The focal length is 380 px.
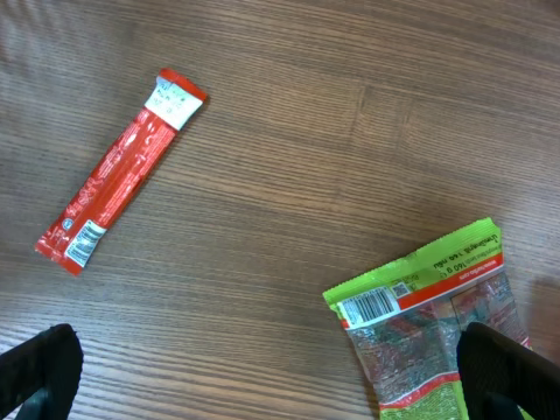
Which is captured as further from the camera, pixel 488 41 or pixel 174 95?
pixel 488 41

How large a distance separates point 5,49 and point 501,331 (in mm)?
408

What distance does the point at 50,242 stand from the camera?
0.821 feet

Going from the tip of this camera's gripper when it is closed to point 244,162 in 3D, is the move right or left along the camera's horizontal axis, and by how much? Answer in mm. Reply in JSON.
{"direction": "left", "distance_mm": 22}

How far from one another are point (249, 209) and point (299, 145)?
5.8cm

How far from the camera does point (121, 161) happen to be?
24.5 cm

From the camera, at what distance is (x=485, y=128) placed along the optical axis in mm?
288

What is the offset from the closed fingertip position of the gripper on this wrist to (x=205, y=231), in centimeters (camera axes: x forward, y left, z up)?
(17.3, 5.0, 1.9)

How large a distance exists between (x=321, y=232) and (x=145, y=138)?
0.454 feet

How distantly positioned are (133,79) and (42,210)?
108 mm

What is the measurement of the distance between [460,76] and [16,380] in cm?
30.8

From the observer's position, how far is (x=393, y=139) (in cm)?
27.9

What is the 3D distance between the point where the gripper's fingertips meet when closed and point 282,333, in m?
0.198

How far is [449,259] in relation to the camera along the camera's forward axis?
28.7 cm

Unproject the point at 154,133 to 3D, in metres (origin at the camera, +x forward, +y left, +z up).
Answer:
(0.243, 0.081, 0.050)

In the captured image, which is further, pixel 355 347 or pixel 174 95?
pixel 355 347

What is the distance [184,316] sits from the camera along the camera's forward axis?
0.895 ft

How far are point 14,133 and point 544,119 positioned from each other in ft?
1.256

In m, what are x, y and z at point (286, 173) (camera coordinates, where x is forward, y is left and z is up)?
(0.272, -0.004, 0.026)

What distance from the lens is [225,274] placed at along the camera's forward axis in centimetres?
27.4

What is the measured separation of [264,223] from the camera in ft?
0.897

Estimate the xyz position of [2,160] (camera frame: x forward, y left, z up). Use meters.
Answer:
(0.246, 0.185, 0.033)

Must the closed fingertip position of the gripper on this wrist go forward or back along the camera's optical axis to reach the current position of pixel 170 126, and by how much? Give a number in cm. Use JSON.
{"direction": "forward", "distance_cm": 15.0}

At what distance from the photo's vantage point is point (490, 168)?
11.48 inches
